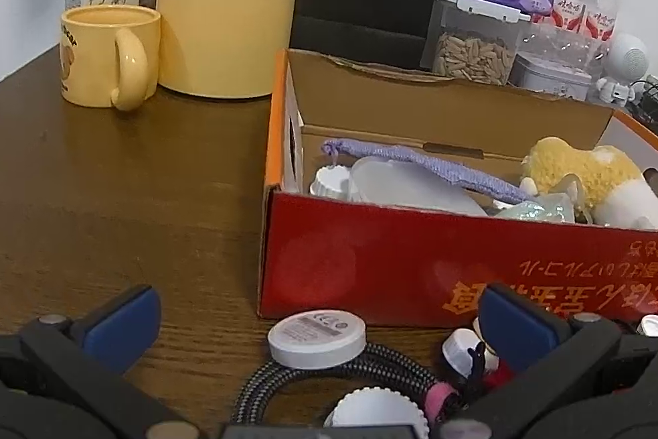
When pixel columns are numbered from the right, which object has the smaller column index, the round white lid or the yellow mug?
the round white lid
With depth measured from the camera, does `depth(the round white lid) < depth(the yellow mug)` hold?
yes
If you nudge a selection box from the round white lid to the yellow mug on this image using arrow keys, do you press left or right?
left
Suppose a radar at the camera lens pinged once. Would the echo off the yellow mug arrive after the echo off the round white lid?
yes
